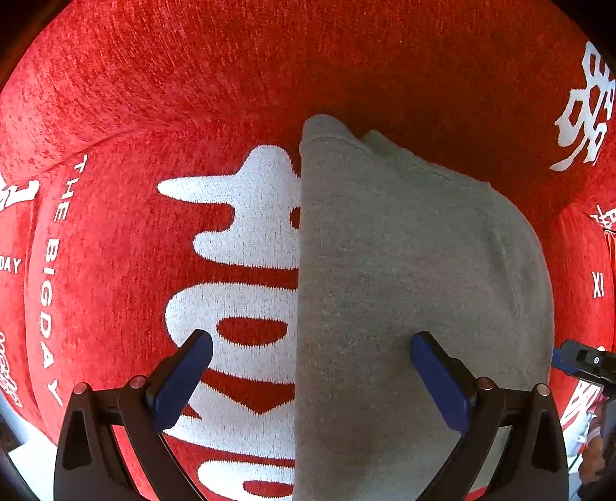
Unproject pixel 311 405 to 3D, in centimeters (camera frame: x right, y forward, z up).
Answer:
(0.1, 10.3, -7.1)

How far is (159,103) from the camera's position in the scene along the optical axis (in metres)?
0.116

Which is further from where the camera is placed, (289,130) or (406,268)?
(289,130)

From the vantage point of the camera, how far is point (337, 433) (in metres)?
0.097

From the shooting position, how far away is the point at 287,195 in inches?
6.63

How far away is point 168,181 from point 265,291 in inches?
5.01

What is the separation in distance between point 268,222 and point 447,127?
0.156m

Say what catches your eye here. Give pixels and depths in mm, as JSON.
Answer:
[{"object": "grey knitted garment", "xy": [404, 277], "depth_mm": 125}]

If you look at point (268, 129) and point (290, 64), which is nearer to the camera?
point (290, 64)

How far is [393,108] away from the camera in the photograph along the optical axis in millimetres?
132

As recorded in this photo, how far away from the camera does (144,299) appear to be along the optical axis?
0.147m

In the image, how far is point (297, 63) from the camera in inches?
3.89

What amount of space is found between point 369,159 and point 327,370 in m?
0.132

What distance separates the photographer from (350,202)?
0.132 m

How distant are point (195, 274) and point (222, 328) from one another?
0.042 meters

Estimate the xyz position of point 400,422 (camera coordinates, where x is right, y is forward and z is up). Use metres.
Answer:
(0.050, 0.102, -0.088)

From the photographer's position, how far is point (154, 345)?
0.461ft

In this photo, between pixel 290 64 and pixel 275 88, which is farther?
pixel 275 88
